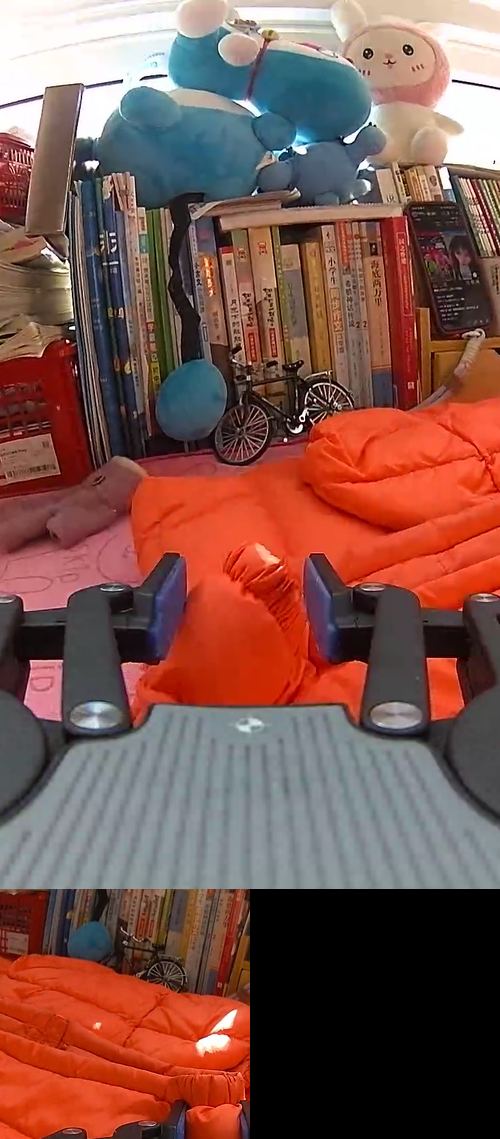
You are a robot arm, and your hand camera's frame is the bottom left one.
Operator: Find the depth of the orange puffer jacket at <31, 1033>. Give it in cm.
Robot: 26.1 cm.
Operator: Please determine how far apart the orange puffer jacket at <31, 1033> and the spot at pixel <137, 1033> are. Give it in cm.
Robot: 8.2 cm.
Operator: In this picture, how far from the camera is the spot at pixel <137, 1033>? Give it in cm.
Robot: 26.3 cm.
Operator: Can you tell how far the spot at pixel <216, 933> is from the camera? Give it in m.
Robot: 0.535 m.
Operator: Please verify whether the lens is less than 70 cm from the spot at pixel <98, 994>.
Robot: Yes.
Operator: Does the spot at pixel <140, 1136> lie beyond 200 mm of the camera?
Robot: No.
